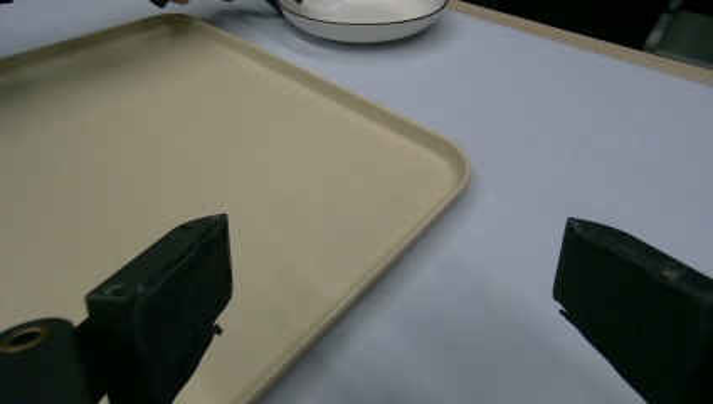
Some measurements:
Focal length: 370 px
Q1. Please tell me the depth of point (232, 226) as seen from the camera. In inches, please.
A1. I'd say 8.2 inches.

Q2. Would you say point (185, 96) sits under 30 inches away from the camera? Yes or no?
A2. Yes

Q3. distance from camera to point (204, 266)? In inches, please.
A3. That's 3.0 inches.

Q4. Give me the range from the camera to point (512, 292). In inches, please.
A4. I'd estimate 7.2 inches.

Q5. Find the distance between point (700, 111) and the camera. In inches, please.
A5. Its depth is about 11.4 inches.

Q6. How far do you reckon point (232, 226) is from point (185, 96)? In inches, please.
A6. That's roughly 5.9 inches.

